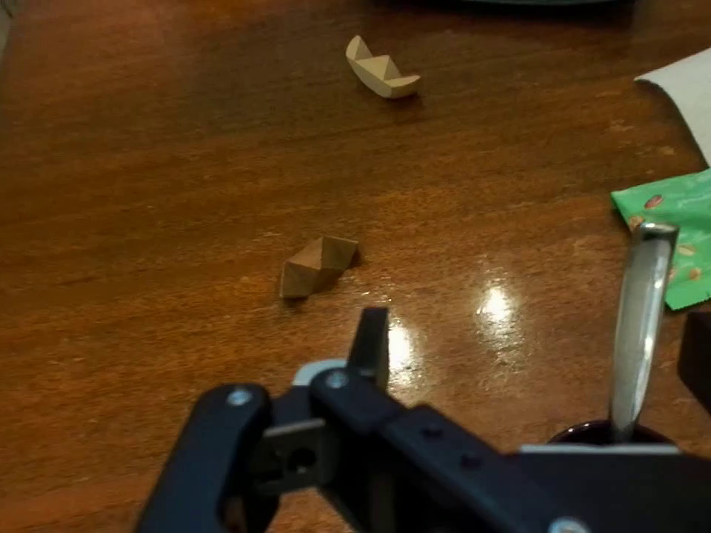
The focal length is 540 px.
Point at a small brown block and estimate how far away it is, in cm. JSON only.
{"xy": [319, 267], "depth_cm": 36.6}
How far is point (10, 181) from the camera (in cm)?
45.1
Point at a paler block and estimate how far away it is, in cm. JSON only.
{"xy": [382, 71], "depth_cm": 43.6}
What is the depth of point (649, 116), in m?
0.422
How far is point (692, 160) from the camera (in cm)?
40.0
